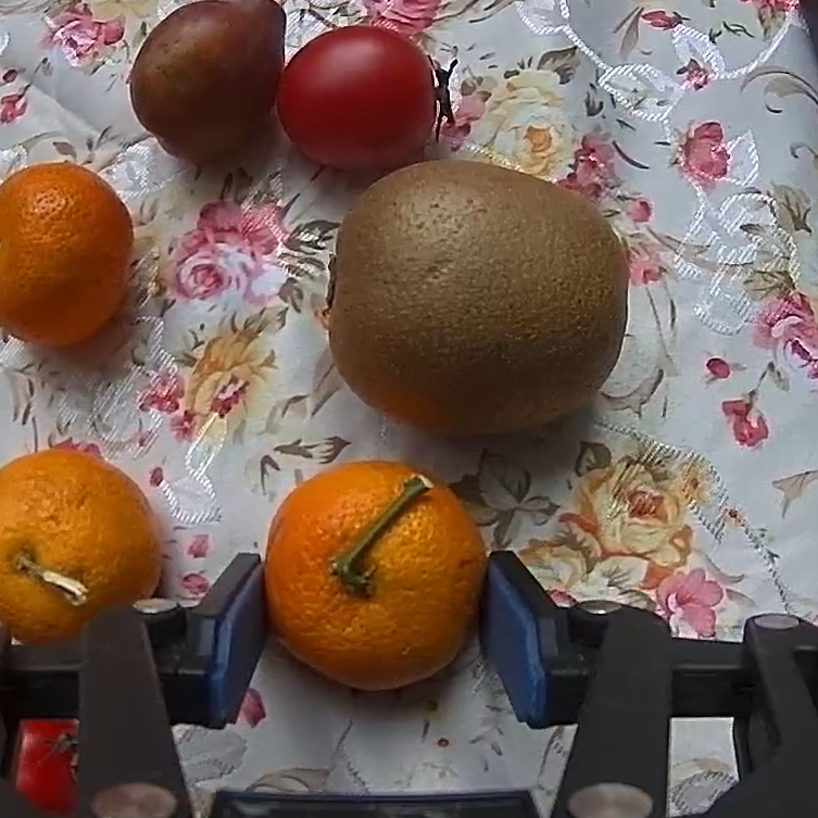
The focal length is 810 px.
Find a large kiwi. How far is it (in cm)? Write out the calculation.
Pixel: (478, 296)
Edge pixels: (332, 289), (626, 310)
Span in pixels = sqrt((626 - 332)^2 + (310 - 289)^2) = 295 px
Real span: about 5.2 cm
Distance from the camera = focal length * real span / span in pixels = 810 * 5.2 / 295 = 14.3 cm
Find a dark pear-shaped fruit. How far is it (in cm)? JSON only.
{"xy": [204, 73], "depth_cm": 15.9}
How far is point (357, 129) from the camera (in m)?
0.163
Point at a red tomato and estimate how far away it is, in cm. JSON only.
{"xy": [356, 95], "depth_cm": 16.0}
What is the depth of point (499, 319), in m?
0.131
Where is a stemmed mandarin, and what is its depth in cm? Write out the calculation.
Pixel: (375, 573)
Edge pixels: (267, 570), (481, 582)
Span in pixels = sqrt((481 - 267)^2 + (582 - 570)^2) = 214 px
Real span: about 3.4 cm
Distance from the camera = focal length * real span / span in pixels = 810 * 3.4 / 214 = 12.9 cm
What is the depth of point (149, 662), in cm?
7.9
